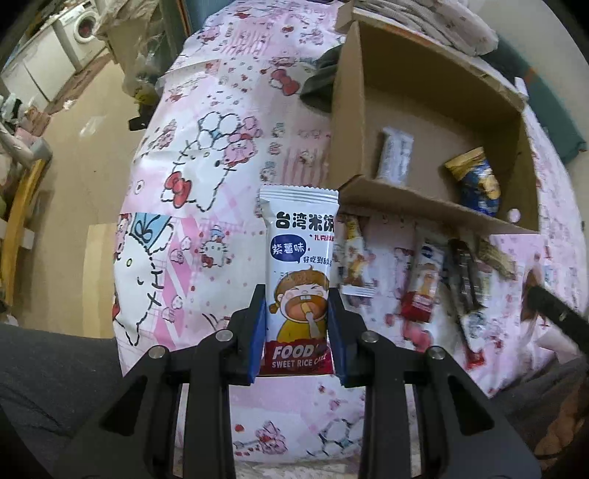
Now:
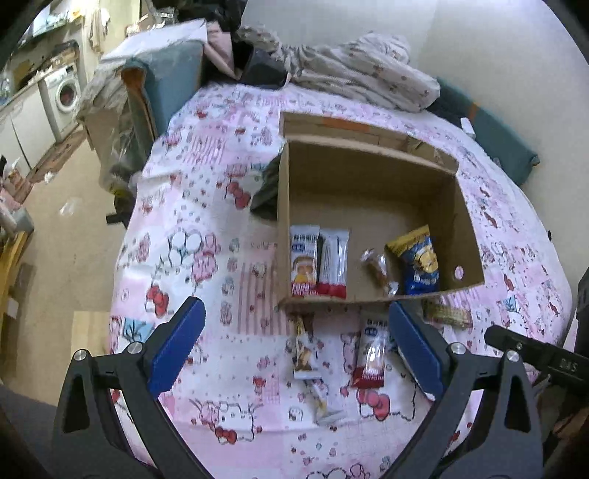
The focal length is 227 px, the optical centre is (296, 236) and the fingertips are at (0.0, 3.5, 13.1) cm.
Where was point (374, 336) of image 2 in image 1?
[430, 258]
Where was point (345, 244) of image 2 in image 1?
[409, 148]
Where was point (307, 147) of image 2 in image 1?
[378, 32]
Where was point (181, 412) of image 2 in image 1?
[190, 330]
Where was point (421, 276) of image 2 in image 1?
[482, 202]
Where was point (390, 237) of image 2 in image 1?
[450, 158]
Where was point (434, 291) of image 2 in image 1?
[498, 219]
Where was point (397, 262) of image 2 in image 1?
[455, 186]
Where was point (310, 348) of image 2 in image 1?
[364, 257]
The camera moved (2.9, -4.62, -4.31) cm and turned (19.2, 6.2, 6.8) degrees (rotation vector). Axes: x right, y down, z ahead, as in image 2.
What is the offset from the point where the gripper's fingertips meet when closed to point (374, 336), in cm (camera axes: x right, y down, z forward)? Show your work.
Match in image 1: (430, 258)
Lens distortion: too large to triangulate
Depth by eye ≈ 25.3 cm
Right of the camera ≈ 9.9 cm
Down from the camera ≈ 12.6 cm
Offset = (right, down, depth) − fingertips = (9.9, 12.6, 25.3) − (0.0, 3.5, 13.1) = (9.9, 9.1, 12.2) cm
Between the fingers? no
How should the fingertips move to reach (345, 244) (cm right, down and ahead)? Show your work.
Match in image 1: (409, 148)
Lens distortion: too large to triangulate
Depth by eye ≈ 31.3 cm
Right of the camera = (x − centre x) × depth / focal length = (345 − 296) × 31.3 / 227 = 6.8 cm
Down from the camera = (y − centre y) × depth / focal length = (244 − 236) × 31.3 / 227 = 1.1 cm
Offset = (right, down, depth) − fingertips = (6.8, 1.1, 31.3) − (0.0, 3.5, 13.1) = (6.8, -2.4, 18.2) cm
Between the fingers? no
